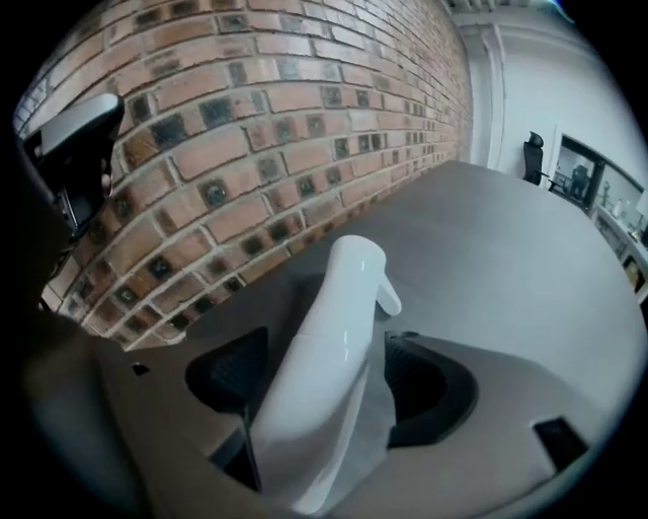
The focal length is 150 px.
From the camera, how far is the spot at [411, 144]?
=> 47.8 centimetres.
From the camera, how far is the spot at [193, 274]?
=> 23.5 centimetres.
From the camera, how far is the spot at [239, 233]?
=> 26.4 centimetres.
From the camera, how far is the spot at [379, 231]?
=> 23.8 centimetres.
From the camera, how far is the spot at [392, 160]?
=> 44.7 centimetres.
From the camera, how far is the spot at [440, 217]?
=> 23.7 centimetres.
